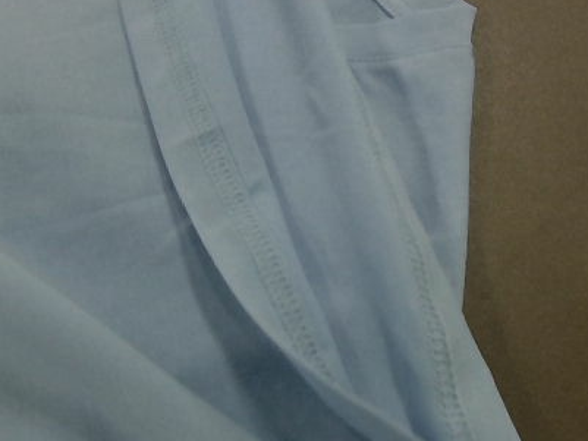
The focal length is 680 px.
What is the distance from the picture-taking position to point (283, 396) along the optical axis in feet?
0.634

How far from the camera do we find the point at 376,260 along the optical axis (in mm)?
205

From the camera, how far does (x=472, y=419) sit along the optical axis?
7.00 inches

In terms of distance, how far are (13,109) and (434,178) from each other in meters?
0.153

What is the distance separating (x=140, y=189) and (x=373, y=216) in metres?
0.079

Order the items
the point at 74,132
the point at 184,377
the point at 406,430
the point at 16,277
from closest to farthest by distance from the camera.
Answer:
the point at 406,430 < the point at 184,377 < the point at 16,277 < the point at 74,132

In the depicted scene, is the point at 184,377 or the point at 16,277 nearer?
the point at 184,377

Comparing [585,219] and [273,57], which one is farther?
[273,57]

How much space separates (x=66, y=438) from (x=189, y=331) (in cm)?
4.6

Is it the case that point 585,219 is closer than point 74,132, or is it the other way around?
point 585,219

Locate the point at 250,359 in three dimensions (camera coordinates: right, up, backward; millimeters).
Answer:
(-13, -41, -200)

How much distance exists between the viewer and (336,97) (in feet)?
0.792

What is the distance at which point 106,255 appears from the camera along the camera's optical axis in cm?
22.1

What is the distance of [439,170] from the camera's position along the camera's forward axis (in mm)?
223

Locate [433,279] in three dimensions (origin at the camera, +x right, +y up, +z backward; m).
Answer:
(0.041, -0.017, -0.199)

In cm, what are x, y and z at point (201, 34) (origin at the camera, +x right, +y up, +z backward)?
(-3.5, 7.0, -26.2)

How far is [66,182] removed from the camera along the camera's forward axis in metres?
0.236

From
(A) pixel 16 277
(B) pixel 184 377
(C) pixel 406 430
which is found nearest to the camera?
(C) pixel 406 430

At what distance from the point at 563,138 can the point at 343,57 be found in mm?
82

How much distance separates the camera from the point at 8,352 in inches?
8.20

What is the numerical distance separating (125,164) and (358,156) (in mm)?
80

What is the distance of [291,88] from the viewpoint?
0.806 feet

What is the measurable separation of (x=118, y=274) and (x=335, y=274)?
69mm
